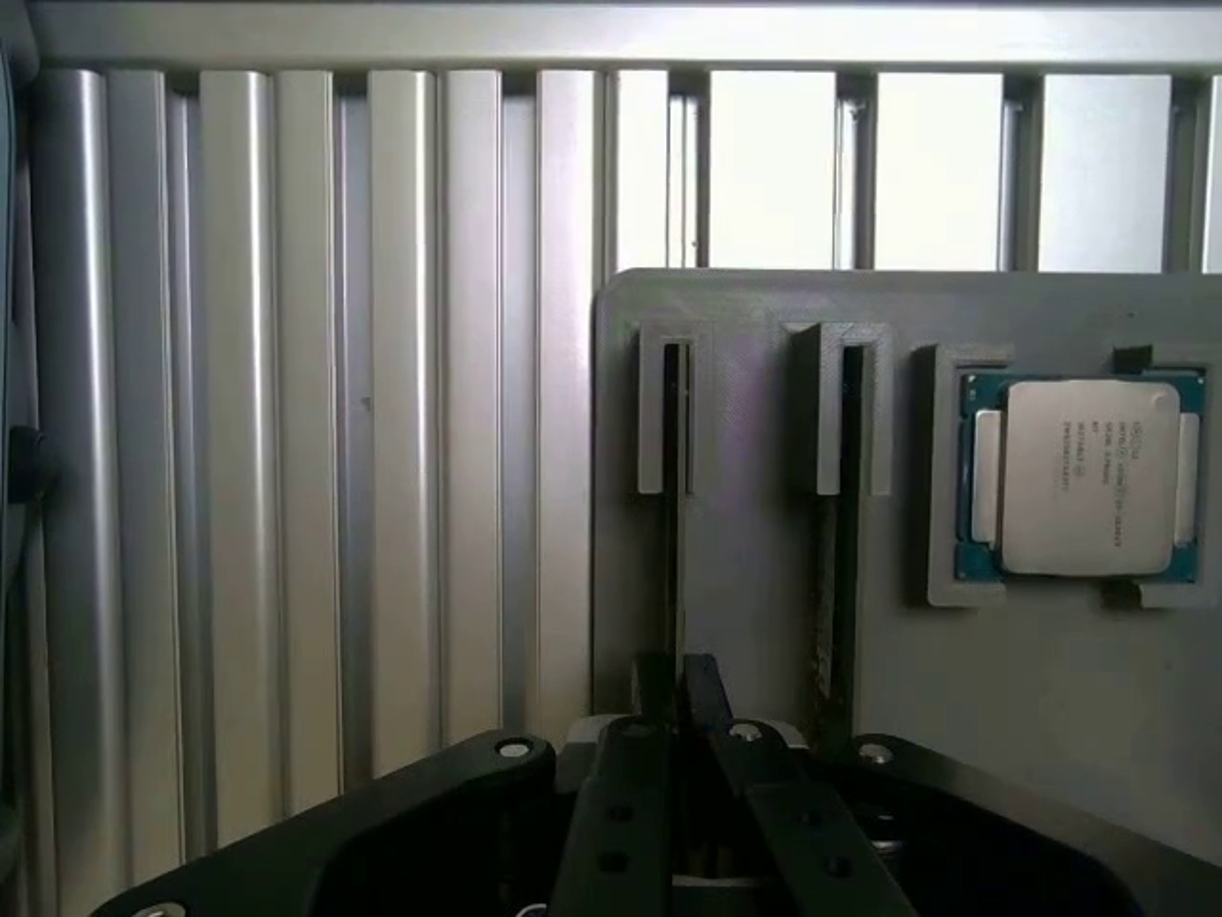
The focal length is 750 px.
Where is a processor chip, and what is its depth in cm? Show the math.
Location: (1093, 444)
Edge pixels: (1086, 575), (1093, 378)
Span in the image = √((1093 − 1086)² + (575 − 378)²) = 197 px
Physical span ≈ 4.2 cm
Distance from the camera = focal length × physical span ÷ span in the image = 750 × 4.2 ÷ 197 = 16.0 cm
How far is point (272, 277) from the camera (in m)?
0.181
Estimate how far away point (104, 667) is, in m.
0.184
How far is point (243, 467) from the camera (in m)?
0.182
